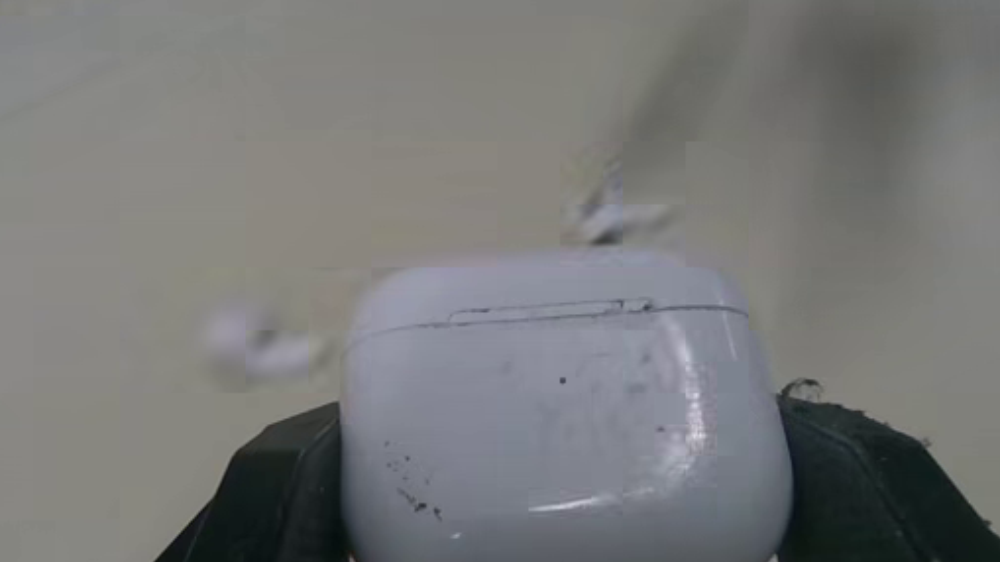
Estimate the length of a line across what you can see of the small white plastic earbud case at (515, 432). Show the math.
True span ≈ 4.9 cm
Edges: (342, 445), (777, 414)
Apparent span = √((777 - 342)² + (445 - 414)²) = 436 px
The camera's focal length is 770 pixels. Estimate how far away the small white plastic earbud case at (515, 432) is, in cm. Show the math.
Depth = focal length × true span / apparent span = 770 × 4.9 / 436 = 8.7 cm
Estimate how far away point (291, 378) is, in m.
0.19
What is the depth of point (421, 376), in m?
0.09
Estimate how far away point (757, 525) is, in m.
0.08
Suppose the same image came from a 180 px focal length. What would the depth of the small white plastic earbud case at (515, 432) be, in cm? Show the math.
Depth = focal length × true span / apparent span = 180 × 4.9 / 436 = 2.0 cm
